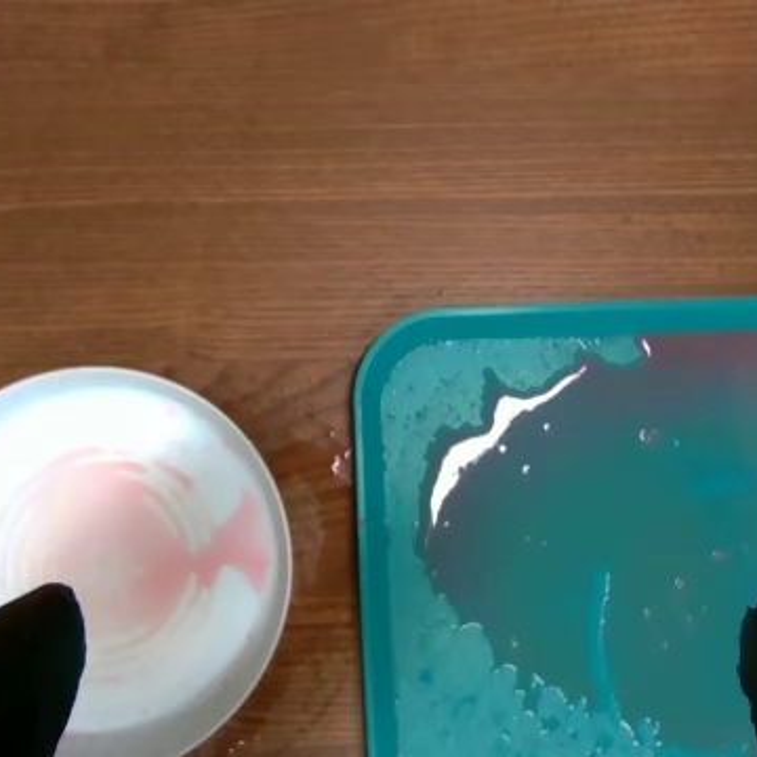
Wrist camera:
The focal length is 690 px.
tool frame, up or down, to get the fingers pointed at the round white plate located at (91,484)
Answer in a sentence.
To aim directly at the round white plate located at (91,484), the end effector must shift, in its own frame, down.
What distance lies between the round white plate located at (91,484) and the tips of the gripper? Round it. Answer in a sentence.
The distance separating the round white plate from the fingertips is 29 cm.
